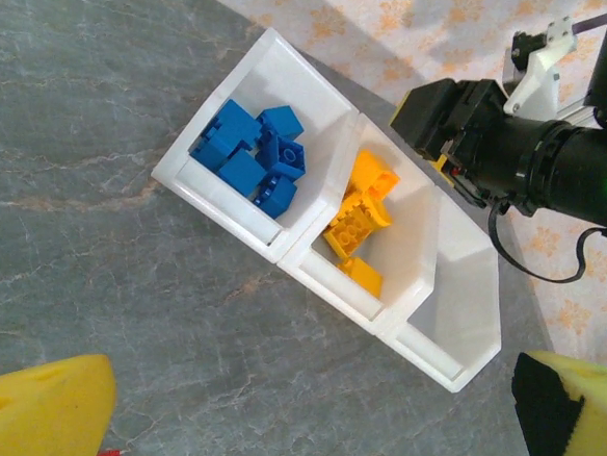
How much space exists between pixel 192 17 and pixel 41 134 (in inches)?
9.04

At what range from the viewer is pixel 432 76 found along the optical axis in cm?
65.4

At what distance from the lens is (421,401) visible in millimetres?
422

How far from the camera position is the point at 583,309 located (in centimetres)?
67.9

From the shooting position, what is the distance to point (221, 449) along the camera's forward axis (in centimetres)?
28.0

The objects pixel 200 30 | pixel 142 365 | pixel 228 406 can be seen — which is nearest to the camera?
pixel 142 365

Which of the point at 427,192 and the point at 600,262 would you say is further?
the point at 600,262

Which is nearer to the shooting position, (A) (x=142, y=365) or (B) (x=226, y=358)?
(A) (x=142, y=365)

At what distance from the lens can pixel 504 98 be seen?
0.30 m

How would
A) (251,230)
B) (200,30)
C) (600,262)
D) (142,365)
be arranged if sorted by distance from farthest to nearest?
(600,262), (200,30), (251,230), (142,365)

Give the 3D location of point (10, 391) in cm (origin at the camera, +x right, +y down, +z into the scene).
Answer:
(-5.4, 3.0, 7.6)

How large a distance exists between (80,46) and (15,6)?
1.91 inches

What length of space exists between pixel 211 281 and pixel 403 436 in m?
0.24

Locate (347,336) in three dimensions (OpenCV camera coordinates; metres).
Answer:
(0.042, 0.104, 0.393)

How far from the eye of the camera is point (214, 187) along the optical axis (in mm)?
310

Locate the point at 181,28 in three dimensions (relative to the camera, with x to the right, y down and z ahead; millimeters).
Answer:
(-126, -206, 418)

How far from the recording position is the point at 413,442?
15.44 inches

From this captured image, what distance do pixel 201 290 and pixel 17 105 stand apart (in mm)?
184

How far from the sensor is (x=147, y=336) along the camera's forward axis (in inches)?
10.96

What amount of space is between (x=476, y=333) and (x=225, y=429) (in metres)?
0.28

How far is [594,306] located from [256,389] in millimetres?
626

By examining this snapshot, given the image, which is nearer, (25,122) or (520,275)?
(25,122)

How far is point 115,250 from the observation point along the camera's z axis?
0.29 metres
